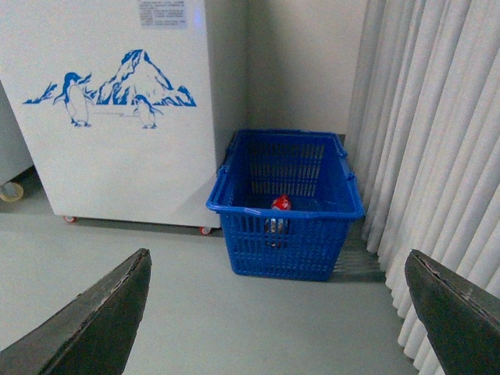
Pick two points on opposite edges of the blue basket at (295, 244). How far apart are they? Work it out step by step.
Real size ≈ 33.0 cm
Opposite edges: (210, 198), (362, 210)
Size in the image = √((362 − 210)² + (210 − 198)²) = 152 px
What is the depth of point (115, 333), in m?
0.079
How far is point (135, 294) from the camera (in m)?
0.089
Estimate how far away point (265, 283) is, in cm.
81.2
